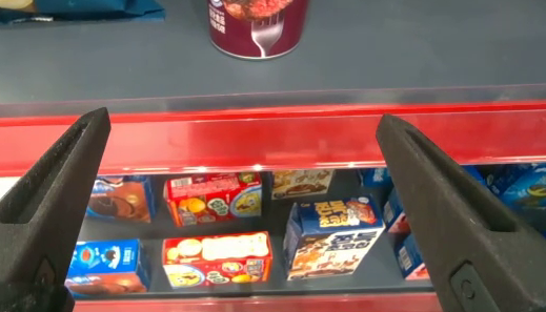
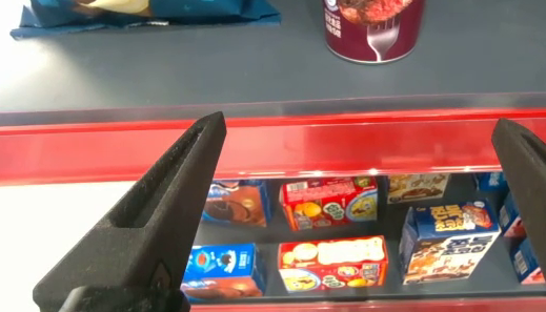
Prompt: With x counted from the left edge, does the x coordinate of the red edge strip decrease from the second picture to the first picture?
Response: Yes

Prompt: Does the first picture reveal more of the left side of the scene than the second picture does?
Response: No

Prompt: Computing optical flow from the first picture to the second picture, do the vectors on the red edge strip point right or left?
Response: Right

